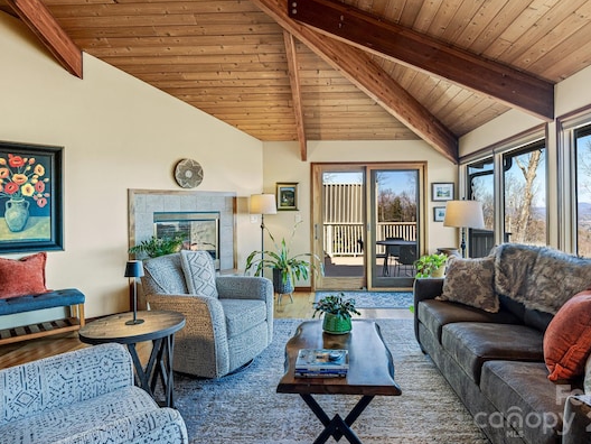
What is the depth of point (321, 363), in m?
1.804
